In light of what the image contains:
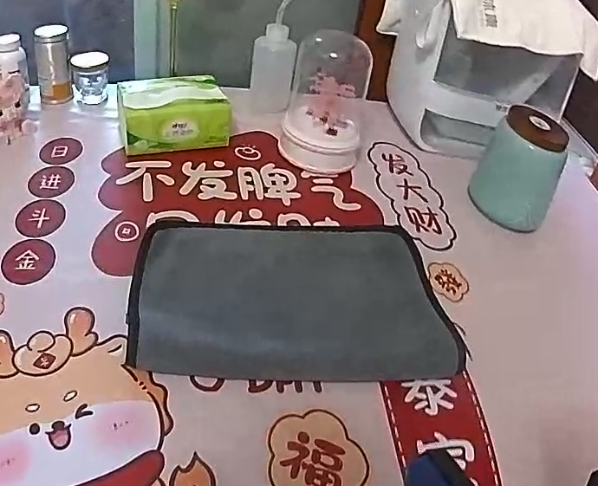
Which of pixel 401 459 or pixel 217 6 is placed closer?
pixel 401 459

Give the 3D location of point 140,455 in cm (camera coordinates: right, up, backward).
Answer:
(-11.3, -15.7, -36.0)

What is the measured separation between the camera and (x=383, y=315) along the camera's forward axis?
0.49 metres

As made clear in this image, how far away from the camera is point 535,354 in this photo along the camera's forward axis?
0.52 m

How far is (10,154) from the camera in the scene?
0.61 metres

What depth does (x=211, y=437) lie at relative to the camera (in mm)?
383

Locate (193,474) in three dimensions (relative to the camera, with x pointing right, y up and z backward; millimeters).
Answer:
(-72, -169, -358)

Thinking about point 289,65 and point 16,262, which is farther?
point 289,65

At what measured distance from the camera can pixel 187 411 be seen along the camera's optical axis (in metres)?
0.40

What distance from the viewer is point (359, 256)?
1.819 feet

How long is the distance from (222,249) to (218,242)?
1.1 centimetres

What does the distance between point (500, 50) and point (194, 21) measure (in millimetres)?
467

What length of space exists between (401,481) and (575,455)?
0.640 feet

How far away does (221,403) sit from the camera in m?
0.41

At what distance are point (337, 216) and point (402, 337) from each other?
0.19m

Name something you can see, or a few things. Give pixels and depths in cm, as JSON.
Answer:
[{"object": "white cloth", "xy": [508, 1], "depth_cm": 62.1}, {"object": "green tissue box", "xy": [175, 125], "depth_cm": 63.3}]

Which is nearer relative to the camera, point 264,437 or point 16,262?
point 264,437

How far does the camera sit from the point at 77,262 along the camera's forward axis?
0.49 metres
